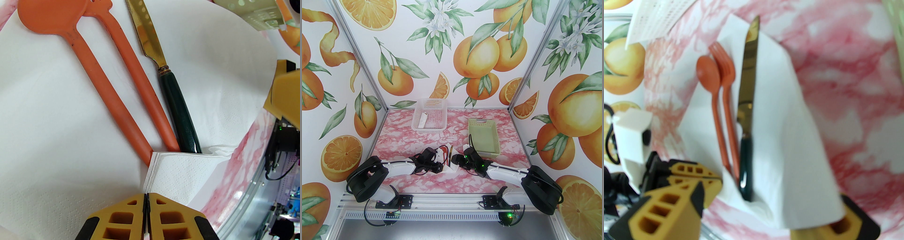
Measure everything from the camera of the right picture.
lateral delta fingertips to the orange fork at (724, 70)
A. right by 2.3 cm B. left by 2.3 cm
B
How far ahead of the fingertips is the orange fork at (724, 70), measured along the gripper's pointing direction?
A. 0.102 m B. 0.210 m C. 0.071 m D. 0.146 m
A
